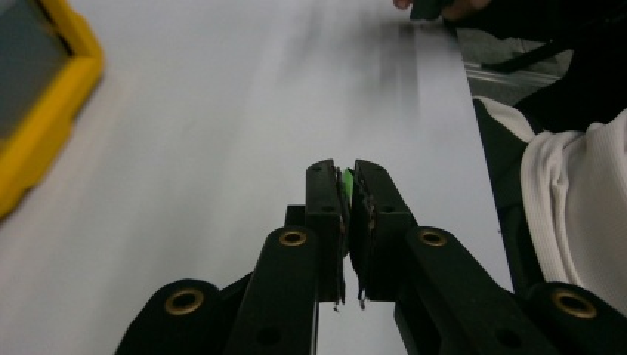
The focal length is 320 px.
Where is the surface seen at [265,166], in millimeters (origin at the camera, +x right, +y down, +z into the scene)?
(-38, -9, 255)

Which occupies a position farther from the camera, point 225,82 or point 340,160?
point 225,82

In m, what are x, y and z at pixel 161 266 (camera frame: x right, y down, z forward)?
(-0.098, 0.057, 0.206)

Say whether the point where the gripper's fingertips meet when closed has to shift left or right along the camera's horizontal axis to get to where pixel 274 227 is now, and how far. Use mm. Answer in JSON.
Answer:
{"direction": "left", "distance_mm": 37}

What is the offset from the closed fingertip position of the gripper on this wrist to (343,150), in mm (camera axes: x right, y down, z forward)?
(16, -31, 157)

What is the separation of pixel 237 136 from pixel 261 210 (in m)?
0.072

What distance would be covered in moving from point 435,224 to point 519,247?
4.09 inches

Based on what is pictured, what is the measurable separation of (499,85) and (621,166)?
1.238 m

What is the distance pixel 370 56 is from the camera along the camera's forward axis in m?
0.337

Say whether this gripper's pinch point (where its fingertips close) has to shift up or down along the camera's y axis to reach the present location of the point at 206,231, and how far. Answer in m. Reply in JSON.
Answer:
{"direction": "down", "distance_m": 0.030}

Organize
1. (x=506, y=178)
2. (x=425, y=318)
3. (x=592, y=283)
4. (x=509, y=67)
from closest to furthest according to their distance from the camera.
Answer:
(x=425, y=318) → (x=592, y=283) → (x=506, y=178) → (x=509, y=67)

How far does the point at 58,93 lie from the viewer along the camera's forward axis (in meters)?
0.244

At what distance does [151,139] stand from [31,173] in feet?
0.262

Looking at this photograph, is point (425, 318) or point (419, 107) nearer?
point (425, 318)

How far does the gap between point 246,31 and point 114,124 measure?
166 mm

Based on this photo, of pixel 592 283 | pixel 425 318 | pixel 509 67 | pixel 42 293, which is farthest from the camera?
pixel 509 67

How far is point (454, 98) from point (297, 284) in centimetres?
31.0

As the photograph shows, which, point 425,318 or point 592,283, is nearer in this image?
point 425,318

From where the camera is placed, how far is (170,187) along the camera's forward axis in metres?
0.237

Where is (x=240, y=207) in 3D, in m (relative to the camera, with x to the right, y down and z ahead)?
(-0.053, 0.022, 0.234)

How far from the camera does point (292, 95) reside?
299 mm

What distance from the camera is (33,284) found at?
194 millimetres

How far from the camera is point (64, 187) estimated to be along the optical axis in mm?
229

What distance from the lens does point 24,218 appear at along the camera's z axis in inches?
8.46

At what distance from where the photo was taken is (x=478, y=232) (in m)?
0.240

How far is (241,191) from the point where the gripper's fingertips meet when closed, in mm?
143

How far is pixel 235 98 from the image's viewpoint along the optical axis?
0.952ft
